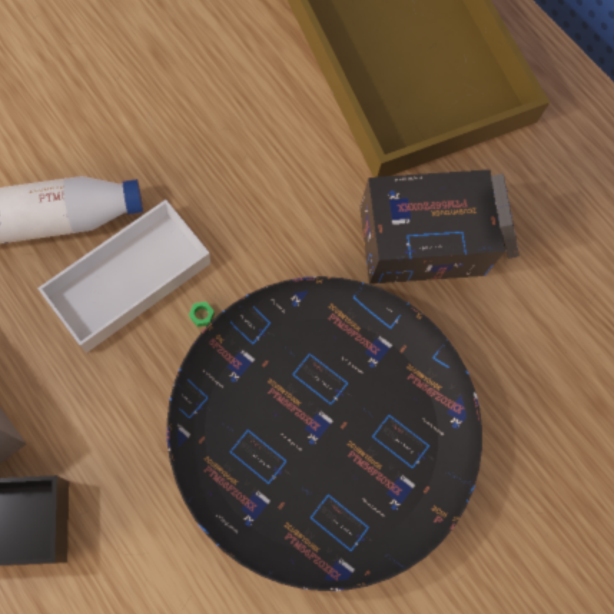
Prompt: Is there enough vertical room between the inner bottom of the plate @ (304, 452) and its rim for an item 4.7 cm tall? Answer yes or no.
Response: no

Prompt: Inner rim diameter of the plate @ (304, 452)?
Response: 25.2 cm

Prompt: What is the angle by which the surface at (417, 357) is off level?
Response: 25°

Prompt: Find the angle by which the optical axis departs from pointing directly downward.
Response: 18°

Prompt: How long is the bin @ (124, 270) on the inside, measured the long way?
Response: 13.2 cm

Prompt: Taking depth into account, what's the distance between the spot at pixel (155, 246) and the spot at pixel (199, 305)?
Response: 7.3 cm

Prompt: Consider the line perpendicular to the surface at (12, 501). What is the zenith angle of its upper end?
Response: 0°

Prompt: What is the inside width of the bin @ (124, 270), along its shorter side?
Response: 6.0 cm

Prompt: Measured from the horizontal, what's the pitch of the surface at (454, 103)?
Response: 0°

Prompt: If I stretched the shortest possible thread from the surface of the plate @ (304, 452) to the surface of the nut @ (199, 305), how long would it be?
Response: 1.3 cm

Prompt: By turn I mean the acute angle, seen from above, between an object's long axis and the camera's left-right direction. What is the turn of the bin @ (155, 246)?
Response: 39°

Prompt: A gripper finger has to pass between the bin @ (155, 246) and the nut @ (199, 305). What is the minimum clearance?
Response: 2.4 cm

